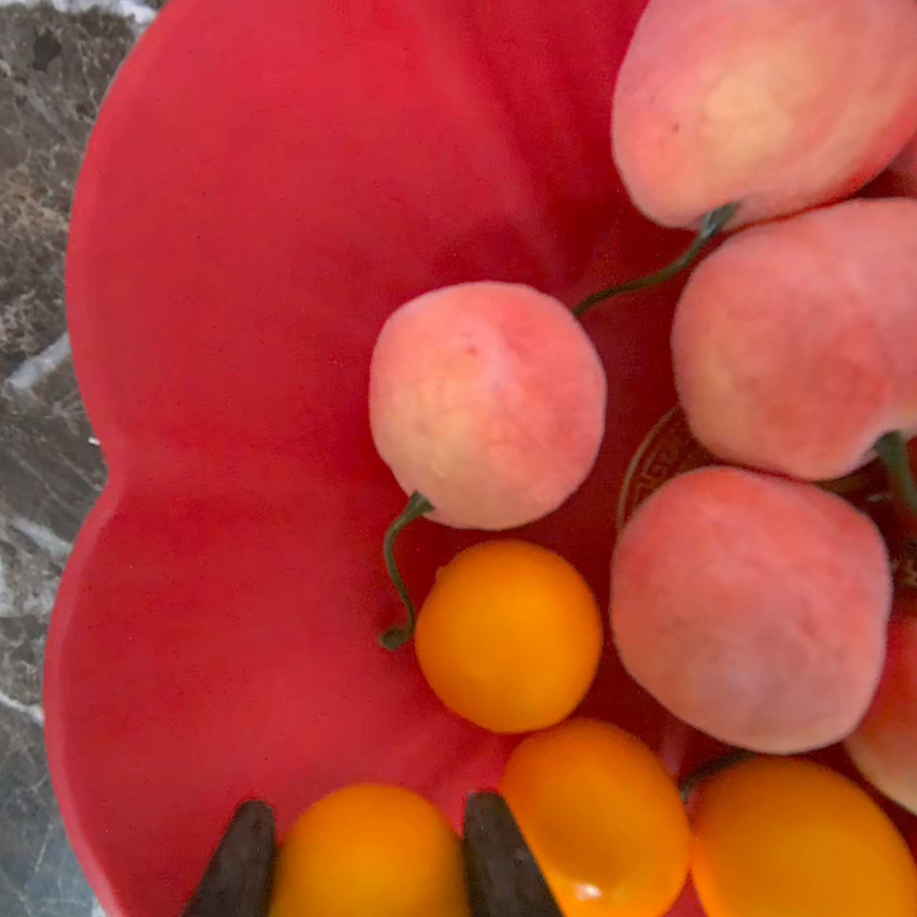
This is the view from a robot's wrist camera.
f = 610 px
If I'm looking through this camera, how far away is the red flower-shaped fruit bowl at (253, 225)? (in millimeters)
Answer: ~104 mm
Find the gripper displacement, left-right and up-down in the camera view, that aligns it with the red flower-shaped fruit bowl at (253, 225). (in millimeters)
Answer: 21 mm to the left / 78 mm up
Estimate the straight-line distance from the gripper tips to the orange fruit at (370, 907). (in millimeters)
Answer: ~16 mm
